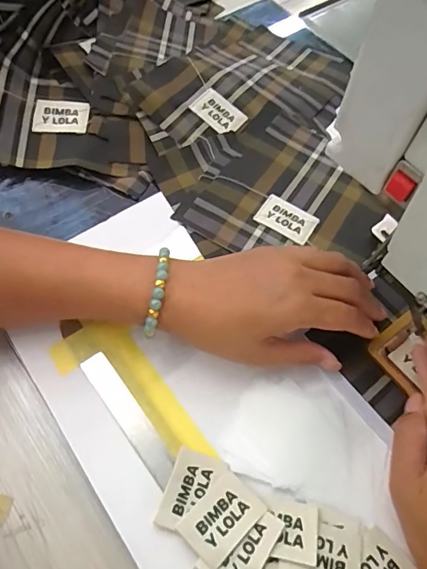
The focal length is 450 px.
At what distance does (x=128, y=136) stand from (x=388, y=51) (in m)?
0.256

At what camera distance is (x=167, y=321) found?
295 mm

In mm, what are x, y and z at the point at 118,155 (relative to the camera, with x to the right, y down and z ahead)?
(-85, -116, 404)

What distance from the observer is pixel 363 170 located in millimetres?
257

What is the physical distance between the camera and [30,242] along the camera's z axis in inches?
11.62

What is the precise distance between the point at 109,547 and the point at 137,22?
0.495 m

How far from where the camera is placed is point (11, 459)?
1.022 feet

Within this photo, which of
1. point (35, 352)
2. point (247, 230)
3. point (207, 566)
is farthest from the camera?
point (247, 230)

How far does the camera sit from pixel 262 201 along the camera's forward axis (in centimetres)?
39.9

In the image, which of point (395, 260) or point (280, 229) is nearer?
point (395, 260)

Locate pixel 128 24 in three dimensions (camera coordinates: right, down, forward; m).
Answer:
(-0.090, -0.277, 0.481)

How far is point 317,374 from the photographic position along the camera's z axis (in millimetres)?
327

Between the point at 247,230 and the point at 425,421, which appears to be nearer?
the point at 425,421

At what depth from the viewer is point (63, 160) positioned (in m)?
0.394

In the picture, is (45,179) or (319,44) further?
(319,44)

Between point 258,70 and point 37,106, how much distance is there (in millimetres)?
235

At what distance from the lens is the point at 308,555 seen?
26.4cm

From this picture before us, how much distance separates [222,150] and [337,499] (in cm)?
30.9

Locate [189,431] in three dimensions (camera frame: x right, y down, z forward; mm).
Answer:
(-16, 101, 303)

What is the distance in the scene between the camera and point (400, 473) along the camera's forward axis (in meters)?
0.274

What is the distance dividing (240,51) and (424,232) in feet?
1.194

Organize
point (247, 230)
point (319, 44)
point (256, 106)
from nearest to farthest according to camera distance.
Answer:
point (247, 230)
point (256, 106)
point (319, 44)

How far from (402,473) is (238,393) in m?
0.115
